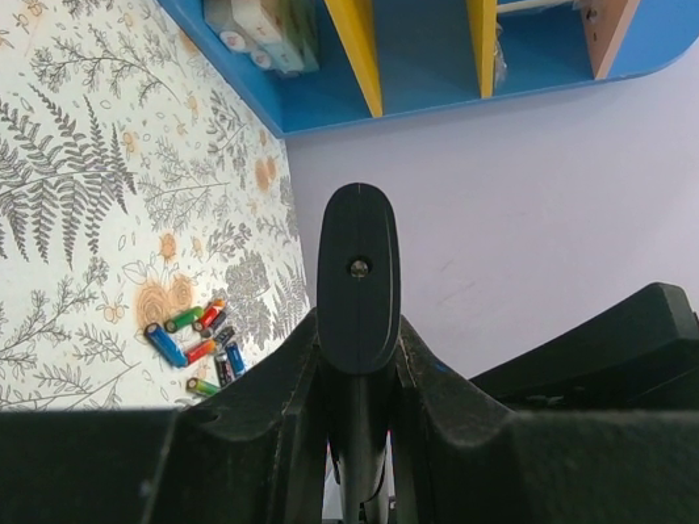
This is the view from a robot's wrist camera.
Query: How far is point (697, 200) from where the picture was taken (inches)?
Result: 26.0 inches
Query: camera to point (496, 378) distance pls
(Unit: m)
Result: 0.188 metres
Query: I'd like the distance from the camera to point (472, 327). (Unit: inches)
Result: 29.3 inches
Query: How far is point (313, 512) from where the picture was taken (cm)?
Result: 8.2 centimetres
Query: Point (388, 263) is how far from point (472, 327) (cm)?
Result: 68.4 centimetres
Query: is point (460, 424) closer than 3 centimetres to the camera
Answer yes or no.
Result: No
